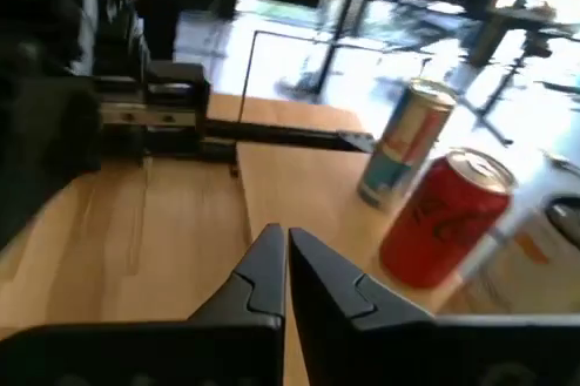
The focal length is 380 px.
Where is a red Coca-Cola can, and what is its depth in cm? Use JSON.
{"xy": [460, 198], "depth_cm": 28.0}
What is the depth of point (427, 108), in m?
0.349
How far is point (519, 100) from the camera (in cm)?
343.4
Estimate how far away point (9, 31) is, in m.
0.172
